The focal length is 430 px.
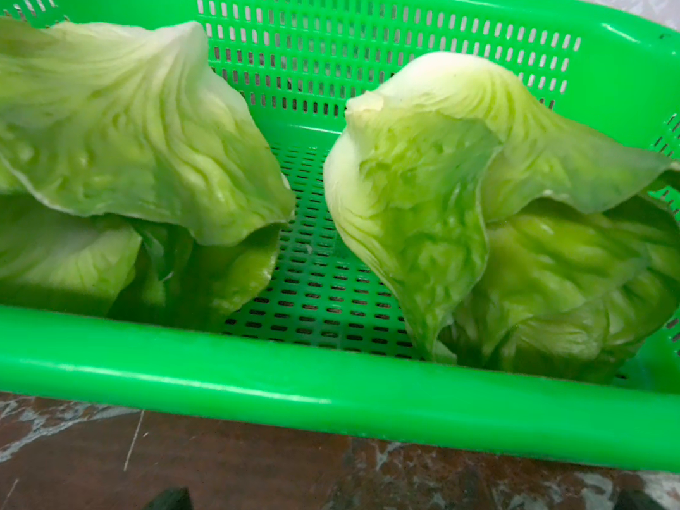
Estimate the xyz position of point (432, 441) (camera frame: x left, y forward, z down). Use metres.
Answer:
(-0.019, 0.085, 0.036)

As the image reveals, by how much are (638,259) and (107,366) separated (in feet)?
0.458

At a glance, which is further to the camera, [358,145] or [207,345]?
[358,145]

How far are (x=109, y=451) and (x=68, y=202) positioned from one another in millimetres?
101

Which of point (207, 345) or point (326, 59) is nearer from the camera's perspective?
point (207, 345)

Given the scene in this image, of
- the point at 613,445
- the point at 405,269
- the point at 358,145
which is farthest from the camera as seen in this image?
the point at 358,145

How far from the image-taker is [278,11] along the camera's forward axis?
0.278m

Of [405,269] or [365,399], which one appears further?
[405,269]

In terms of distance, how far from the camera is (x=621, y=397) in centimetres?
8.4

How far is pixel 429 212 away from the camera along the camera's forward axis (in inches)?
5.28

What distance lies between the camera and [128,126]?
0.146 metres

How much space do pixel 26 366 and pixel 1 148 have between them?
54 millimetres

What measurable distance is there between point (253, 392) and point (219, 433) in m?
0.106

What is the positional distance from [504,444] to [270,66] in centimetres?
27.5

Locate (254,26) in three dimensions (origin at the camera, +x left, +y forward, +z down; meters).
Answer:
(0.052, 0.286, -0.135)

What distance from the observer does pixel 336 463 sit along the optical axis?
0.555 feet

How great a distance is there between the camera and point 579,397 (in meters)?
0.084

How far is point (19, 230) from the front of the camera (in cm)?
14.6

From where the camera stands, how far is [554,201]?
12.2 centimetres

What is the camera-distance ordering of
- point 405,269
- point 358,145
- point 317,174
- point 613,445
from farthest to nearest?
point 317,174 > point 358,145 > point 405,269 > point 613,445

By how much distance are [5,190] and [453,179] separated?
121 millimetres

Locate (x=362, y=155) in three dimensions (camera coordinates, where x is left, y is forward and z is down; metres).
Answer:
(-0.011, 0.194, -0.042)

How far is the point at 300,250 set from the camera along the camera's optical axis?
0.778 feet
